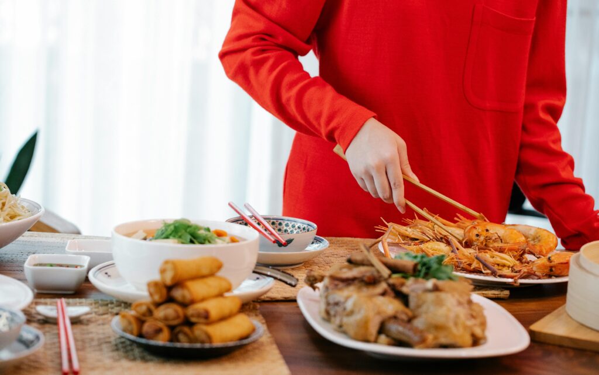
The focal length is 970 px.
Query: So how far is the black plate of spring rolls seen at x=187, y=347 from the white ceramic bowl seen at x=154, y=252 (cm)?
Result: Just about 14.5 centimeters.
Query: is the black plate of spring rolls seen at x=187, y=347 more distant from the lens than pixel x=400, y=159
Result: No
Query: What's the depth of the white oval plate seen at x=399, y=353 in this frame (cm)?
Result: Approximately 113.7 centimeters.
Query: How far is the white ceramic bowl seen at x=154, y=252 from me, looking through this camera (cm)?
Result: I'd say 120.8 centimeters.
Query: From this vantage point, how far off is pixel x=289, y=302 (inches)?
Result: 55.3 inches.
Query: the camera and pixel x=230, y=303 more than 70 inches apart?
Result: No
